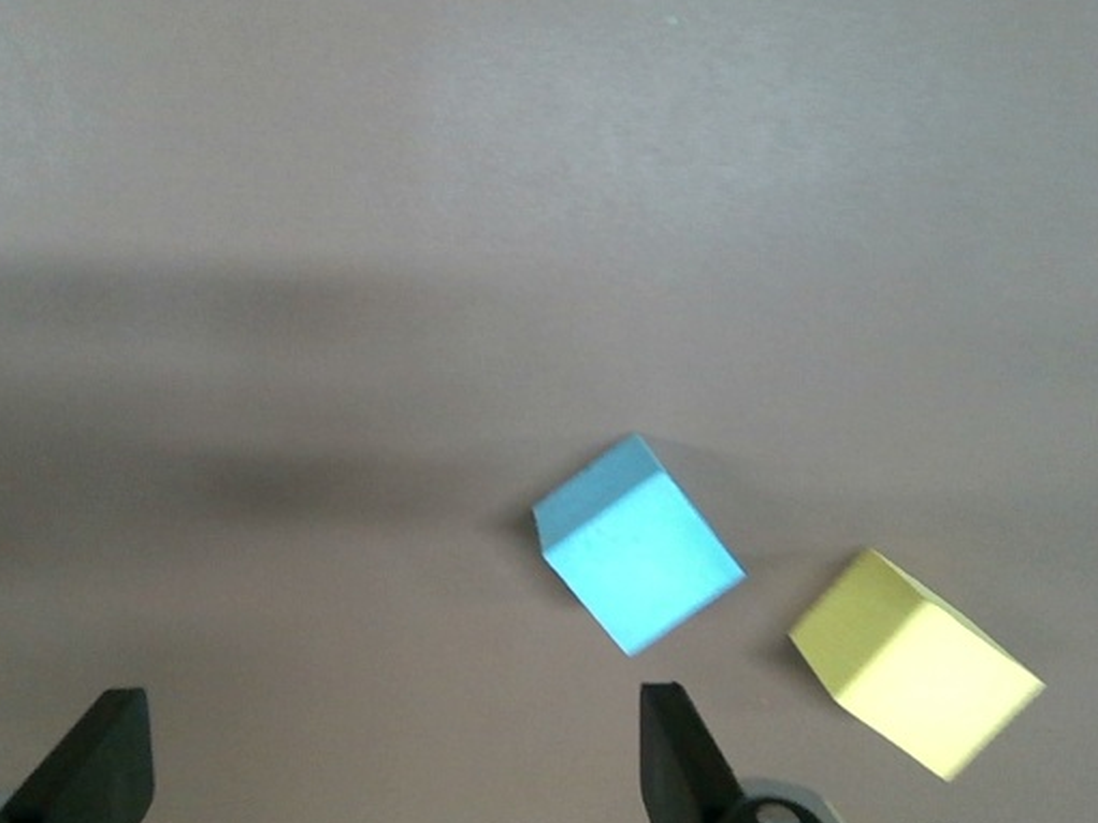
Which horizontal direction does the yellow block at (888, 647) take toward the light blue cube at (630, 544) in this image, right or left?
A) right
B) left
B
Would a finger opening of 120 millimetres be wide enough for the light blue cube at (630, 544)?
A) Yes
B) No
A
